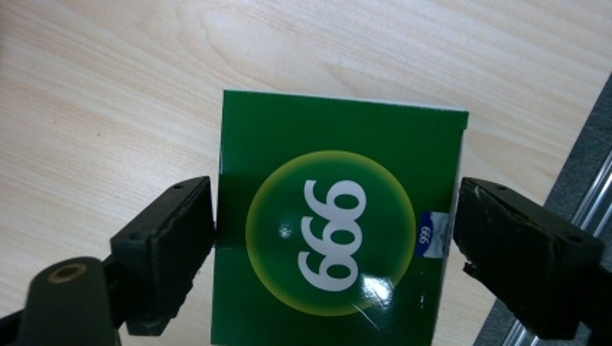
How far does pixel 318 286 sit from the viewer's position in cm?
8.6

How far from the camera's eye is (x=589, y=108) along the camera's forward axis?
17.1 centimetres

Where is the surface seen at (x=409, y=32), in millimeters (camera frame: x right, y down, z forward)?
(55, -75, 165)

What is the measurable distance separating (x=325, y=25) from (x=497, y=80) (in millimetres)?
98

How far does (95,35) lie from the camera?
0.538 feet

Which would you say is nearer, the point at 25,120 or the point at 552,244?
the point at 552,244

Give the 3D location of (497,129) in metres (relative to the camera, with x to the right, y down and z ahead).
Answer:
(0.106, -0.025, 0.172)

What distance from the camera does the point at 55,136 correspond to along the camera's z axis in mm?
171

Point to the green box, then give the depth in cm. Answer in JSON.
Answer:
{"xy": [339, 222], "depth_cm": 8.4}

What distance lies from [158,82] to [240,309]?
0.132 meters

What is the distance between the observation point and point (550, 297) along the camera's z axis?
0.204ft

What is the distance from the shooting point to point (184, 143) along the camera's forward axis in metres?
0.172

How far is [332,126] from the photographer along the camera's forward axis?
0.082 metres

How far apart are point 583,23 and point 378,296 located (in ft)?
0.617

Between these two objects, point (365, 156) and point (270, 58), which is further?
point (270, 58)

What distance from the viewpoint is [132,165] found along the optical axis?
6.81 inches

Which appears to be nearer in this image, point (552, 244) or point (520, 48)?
point (552, 244)

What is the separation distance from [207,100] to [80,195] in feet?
0.297
